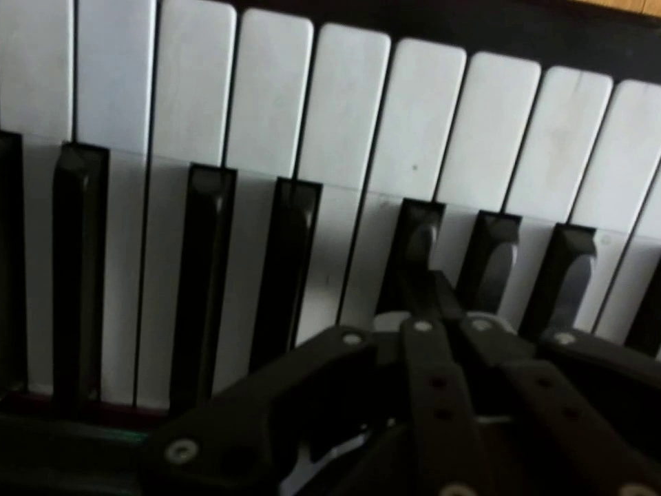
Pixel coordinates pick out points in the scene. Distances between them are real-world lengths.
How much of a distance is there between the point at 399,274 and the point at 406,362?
2.42 inches

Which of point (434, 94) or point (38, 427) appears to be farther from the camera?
point (38, 427)

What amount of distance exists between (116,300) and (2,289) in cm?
3.6

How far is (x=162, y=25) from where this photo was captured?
0.151 meters

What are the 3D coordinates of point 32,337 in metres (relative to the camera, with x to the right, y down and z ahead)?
(-0.109, 0.033, 0.184)

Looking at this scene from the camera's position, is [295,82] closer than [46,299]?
Yes

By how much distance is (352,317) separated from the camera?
7.31 inches

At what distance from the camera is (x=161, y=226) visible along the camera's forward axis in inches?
6.77

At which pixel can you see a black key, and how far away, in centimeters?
[423,218], 16.9 centimeters

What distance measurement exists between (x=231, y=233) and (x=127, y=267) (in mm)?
39

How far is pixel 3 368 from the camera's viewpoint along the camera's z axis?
179 mm

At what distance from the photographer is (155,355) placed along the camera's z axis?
0.189 meters

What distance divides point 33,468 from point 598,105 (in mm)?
220

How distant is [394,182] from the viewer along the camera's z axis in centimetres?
16.9

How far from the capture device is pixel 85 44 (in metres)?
0.152

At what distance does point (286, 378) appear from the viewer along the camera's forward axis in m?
0.104

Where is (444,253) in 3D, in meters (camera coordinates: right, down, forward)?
(0.040, 0.002, 0.177)
